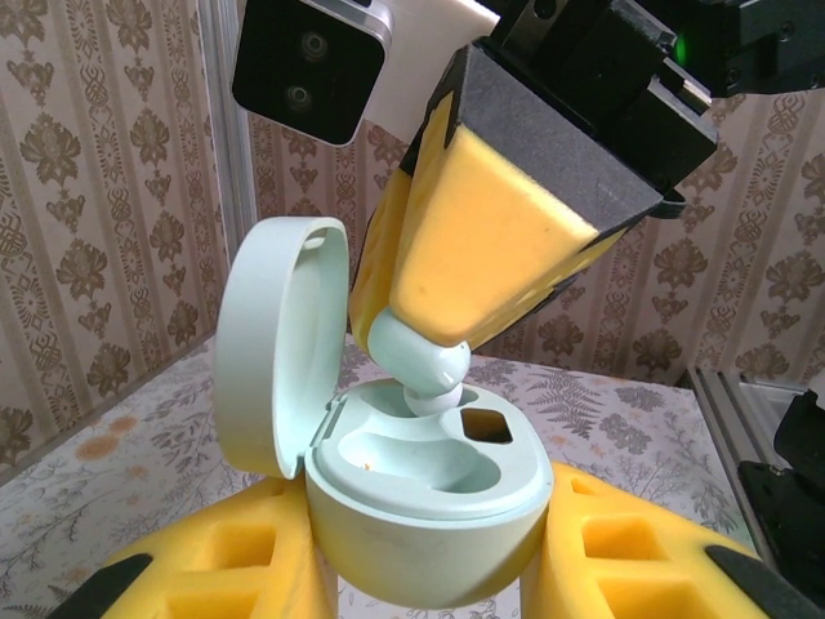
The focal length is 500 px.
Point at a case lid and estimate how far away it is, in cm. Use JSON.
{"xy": [253, 379], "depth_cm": 6.2}
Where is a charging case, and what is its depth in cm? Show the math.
Pixel: (428, 506)
Endpoints: (228, 282), (511, 580)
Span in the image = √((511 − 228)² + (580 − 282)²) = 411 px
Actual span ≈ 5.6 cm
Distance = focal length × actual span ÷ span in the image = 500 × 5.6 ÷ 411 = 6.8 cm
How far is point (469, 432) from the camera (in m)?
0.093
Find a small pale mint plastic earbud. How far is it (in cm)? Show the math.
Pixel: (431, 370)
Endpoints: (369, 347), (461, 387)
Span in the image = √((461 − 369)² + (387 − 347)²) = 100 px
Actual span ≈ 2.0 cm
Distance = focal length × actual span ÷ span in the image = 500 × 2.0 ÷ 100 = 10.0 cm
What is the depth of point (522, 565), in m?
0.071
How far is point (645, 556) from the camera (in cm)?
6.7
